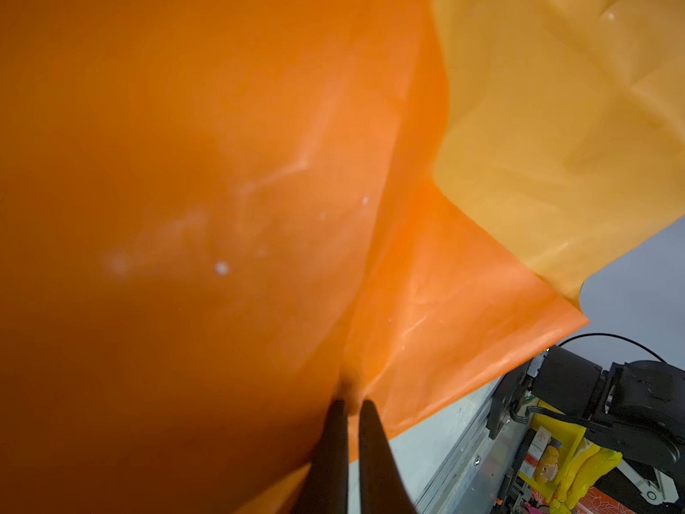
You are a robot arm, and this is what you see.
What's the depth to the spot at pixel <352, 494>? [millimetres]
128 mm or so.

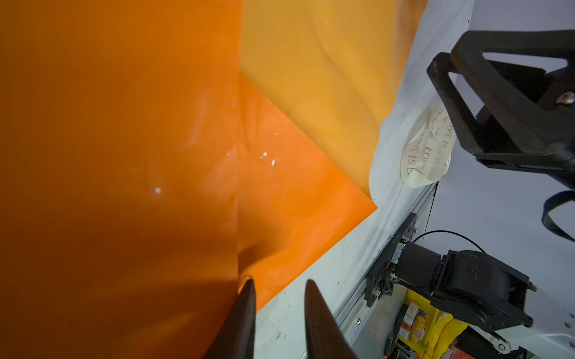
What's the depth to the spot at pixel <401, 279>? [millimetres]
329 mm or so.

